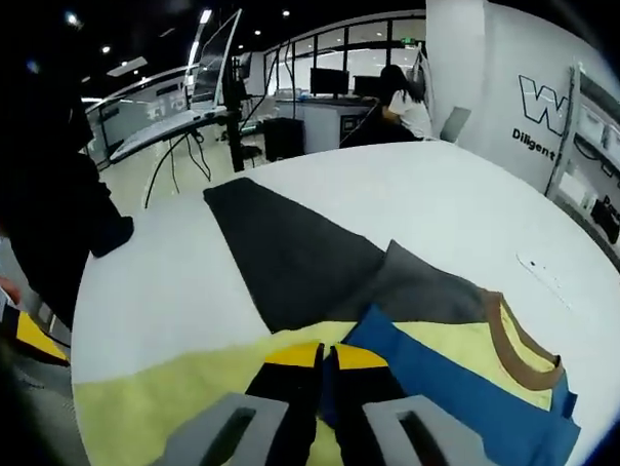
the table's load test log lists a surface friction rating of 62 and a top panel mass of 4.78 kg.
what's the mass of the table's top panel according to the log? the top panel's mass is listed as 4.78 kg.
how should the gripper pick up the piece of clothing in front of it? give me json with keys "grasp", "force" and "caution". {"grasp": "pinch a fold or edge of the fabric between the two jaws", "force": "gentle but firm enough that the cloth doesn't slip", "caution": "lift slowly and avoid pressing the jaws hard into the table"}
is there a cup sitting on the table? no, there's no cup there
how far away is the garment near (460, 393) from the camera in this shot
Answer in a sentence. From the lens, the garment near (460, 393) is about 0.093 meters away.
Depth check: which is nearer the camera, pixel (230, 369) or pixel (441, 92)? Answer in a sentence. Of pixel (441, 92) and pixel (230, 369), the one nearer the lens is pixel (230, 369).
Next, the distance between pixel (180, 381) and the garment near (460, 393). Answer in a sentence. From pixel (180, 381) to the garment near (460, 393) it is 0.206 meters.
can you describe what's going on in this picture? a gripper is reaching over a colour-blocked top in yellow, blue and dark grey, spread out on a white table. behind it is an office-like room with monitors and someone in a white top, and a person in dark clothes is partly in view on the left.
